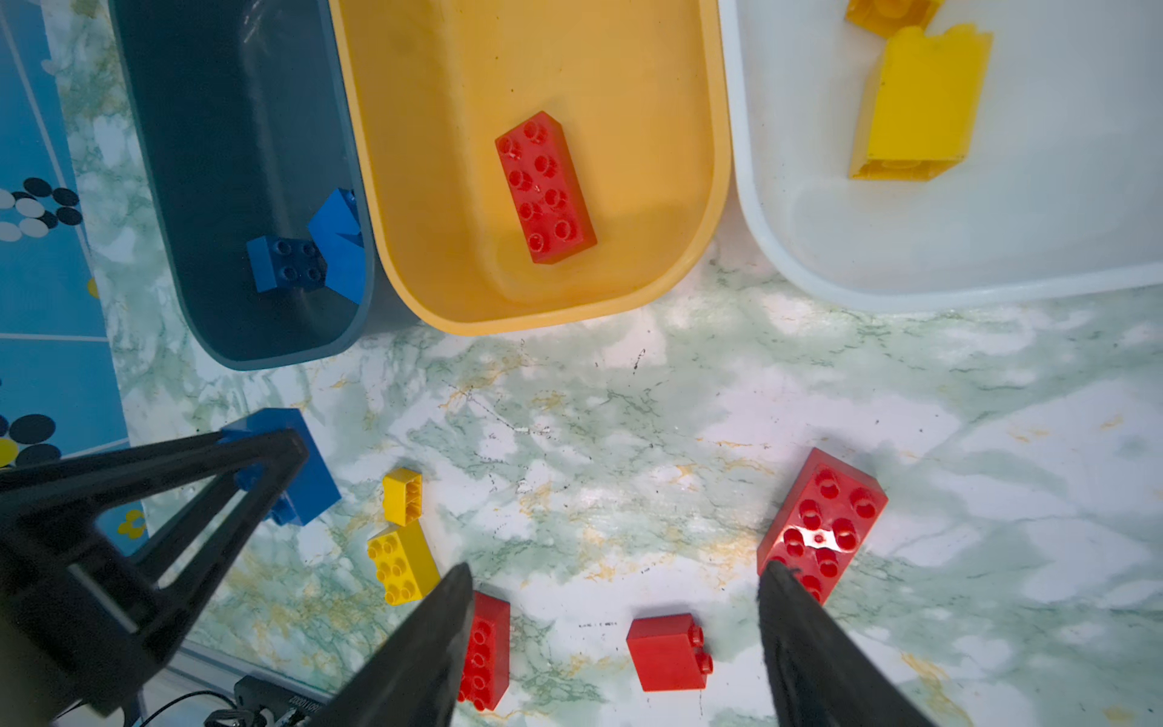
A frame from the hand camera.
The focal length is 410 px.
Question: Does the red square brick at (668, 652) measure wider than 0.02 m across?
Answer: yes

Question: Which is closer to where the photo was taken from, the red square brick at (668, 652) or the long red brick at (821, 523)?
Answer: the long red brick

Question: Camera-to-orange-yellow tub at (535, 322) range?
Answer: 0.171 m

